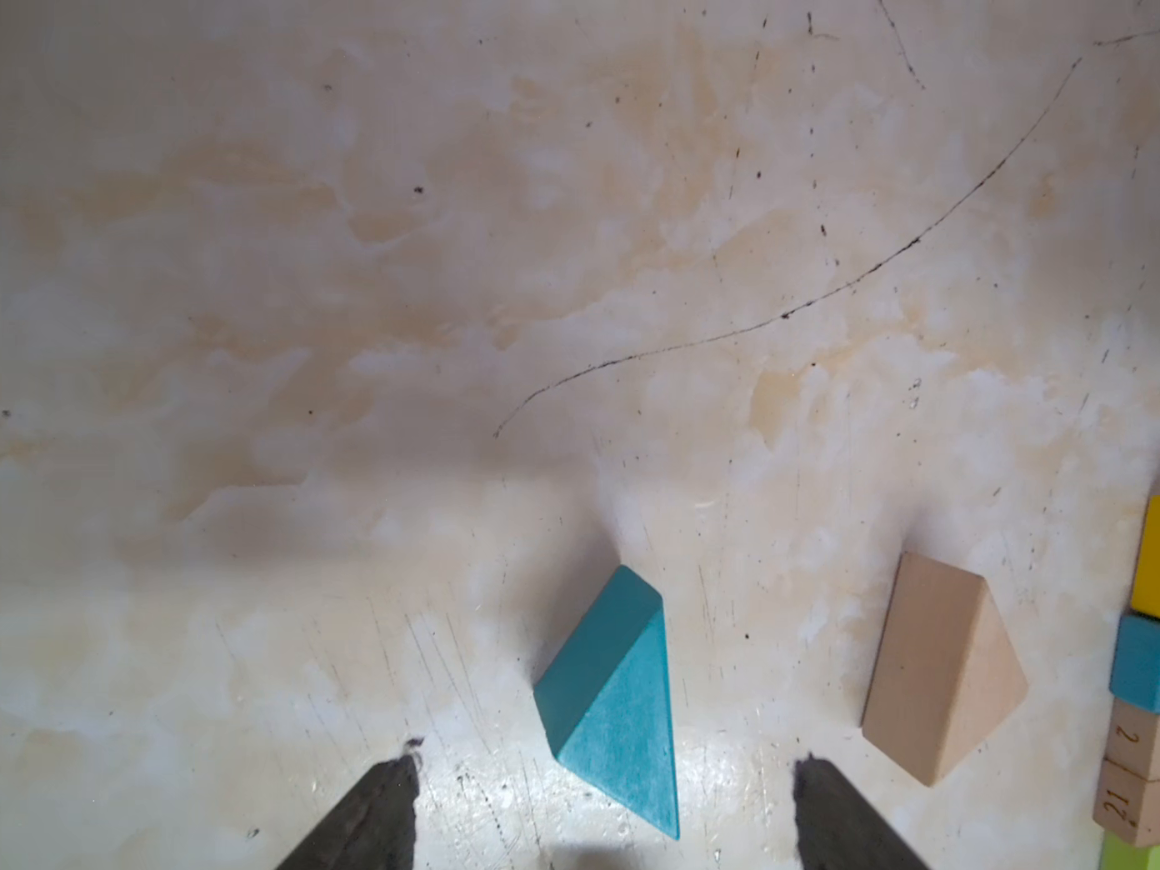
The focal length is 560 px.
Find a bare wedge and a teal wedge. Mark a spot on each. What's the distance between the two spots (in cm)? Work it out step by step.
Bare wedge: pixel (940, 667), depth: about 15.9 cm
Teal wedge: pixel (609, 702), depth: about 12.3 cm
Difference in the image plane: about 9.5 cm
Depth difference = 15.9 - 12.3 = 3.6 cm
Straight-line distance = sqrt(difference in the image plane^2 + depth difference^2) = sqrt(9.5^2 + 3.6^2) = 10.2 cm
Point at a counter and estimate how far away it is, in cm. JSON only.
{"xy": [133, 259], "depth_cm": 11.2}
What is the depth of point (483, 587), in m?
0.141
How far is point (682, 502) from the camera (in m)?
0.154
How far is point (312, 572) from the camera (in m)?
0.129
